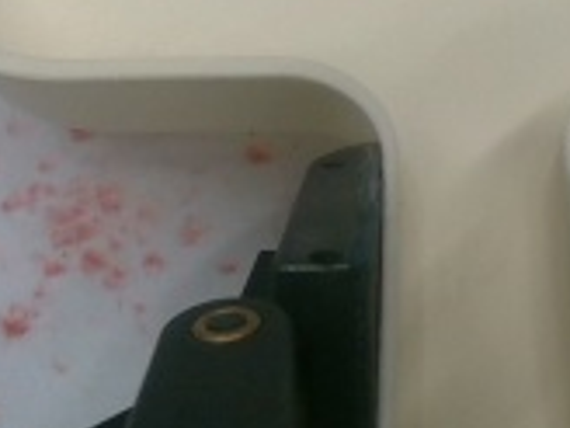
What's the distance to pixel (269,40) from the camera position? about 13.1 centimetres
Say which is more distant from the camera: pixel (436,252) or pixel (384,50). pixel (384,50)
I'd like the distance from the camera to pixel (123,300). about 13.8 centimetres
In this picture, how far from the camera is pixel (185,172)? about 14.2 centimetres
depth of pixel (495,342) about 9.7 centimetres
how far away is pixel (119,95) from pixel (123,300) about 4.5 centimetres
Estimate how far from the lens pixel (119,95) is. about 10.5 centimetres
